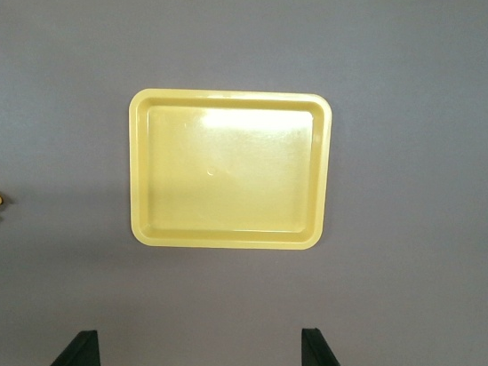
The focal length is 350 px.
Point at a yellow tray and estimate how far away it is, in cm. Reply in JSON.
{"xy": [230, 164], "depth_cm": 60.4}
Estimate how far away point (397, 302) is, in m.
0.651
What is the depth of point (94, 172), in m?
0.607
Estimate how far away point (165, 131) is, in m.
0.594
